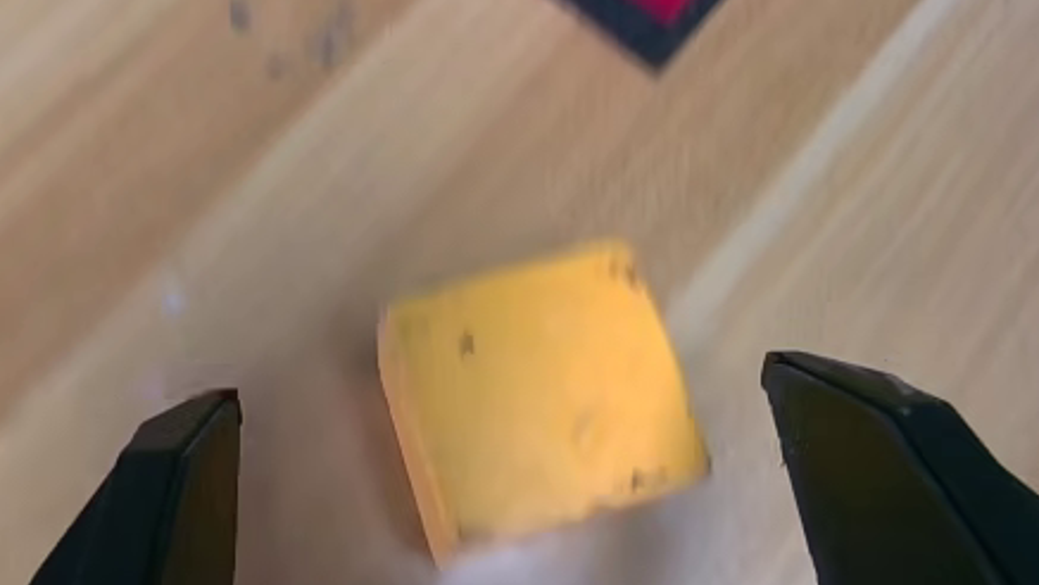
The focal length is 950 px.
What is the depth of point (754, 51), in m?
0.204
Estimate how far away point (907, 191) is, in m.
0.198
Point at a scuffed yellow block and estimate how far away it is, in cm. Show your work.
Location: (536, 386)
Edge pixels: (497, 271), (574, 518)
Span in pixels = √((574 - 497)² + (518 - 271)²) = 259 px
Physical span ≈ 4.0 cm
Depth = focal length · physical span / span in pixels = 950 · 4.0 / 259 = 14.7 cm
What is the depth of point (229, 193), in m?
0.191
